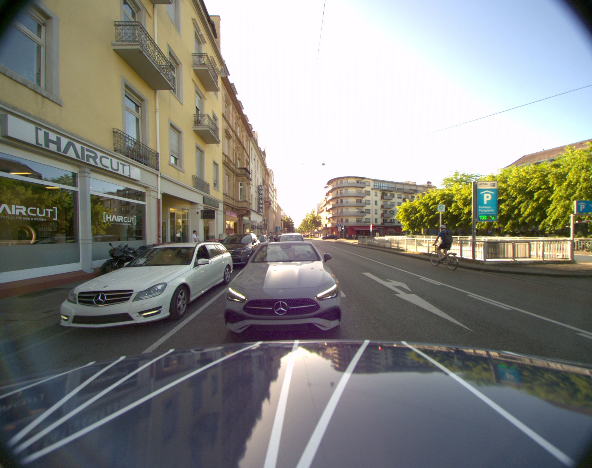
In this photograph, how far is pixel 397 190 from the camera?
222 ft

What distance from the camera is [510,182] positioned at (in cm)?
1890

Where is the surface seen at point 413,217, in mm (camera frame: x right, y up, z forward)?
(17360, 2769, 31059)

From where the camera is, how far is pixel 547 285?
6644 millimetres

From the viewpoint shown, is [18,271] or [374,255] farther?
[374,255]

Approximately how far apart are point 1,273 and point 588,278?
17014 mm

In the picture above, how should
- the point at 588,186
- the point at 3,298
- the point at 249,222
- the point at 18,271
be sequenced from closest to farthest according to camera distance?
the point at 3,298
the point at 18,271
the point at 588,186
the point at 249,222

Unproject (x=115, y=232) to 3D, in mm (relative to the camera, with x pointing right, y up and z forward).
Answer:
(-9740, 202, 11153)

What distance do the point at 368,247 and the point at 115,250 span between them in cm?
2109

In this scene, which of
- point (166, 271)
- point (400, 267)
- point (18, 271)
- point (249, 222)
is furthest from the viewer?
point (249, 222)

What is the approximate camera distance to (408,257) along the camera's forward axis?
558 inches

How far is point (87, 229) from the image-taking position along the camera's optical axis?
670 cm

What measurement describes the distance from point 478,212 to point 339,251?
10.0 metres

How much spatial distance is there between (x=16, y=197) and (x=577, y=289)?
68.3 feet

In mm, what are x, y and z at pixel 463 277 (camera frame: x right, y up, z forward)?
(6336, -1581, 7904)

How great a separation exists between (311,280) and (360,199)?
207 ft

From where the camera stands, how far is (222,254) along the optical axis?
6863 mm

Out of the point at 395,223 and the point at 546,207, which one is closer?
the point at 546,207

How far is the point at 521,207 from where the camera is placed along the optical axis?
1835cm

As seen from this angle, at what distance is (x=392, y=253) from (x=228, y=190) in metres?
16.5

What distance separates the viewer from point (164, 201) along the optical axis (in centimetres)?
1327

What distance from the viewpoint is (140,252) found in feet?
27.1

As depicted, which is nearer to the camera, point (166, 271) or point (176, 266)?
point (166, 271)
